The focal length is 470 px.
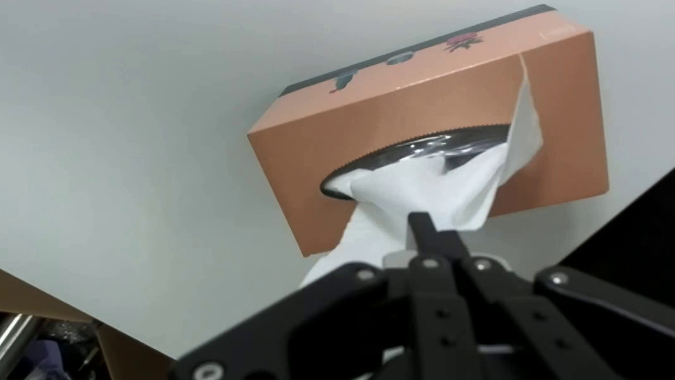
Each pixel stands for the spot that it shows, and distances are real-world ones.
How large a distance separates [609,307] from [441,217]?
7.1cm

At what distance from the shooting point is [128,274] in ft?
1.973

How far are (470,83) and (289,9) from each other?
0.638 feet

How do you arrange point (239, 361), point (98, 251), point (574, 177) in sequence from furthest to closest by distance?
point (98, 251), point (574, 177), point (239, 361)

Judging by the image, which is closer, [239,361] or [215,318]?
[239,361]

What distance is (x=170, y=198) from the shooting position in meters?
0.532

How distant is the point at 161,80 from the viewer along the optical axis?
46.5 centimetres

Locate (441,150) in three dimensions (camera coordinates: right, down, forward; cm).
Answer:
(6.9, -2.6, 30.8)

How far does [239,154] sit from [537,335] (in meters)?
0.432

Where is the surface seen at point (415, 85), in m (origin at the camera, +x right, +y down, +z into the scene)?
(0.051, -0.069, 0.306)

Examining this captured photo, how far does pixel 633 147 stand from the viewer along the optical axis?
0.432 m

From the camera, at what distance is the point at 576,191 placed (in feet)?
1.063

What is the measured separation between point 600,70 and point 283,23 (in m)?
0.282

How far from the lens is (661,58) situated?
0.393 metres

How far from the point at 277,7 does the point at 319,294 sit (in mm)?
360

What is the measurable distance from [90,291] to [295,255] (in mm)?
295

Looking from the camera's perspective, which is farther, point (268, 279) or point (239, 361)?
point (268, 279)

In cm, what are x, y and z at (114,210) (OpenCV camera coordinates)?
(-26.1, 2.4, 55.2)

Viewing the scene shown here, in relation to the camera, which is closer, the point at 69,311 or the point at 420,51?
the point at 420,51

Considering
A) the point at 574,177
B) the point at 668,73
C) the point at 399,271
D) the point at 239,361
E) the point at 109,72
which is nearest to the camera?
the point at 239,361

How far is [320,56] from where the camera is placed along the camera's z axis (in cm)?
43.1

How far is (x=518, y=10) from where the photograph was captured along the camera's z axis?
0.390m

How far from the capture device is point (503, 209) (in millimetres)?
338
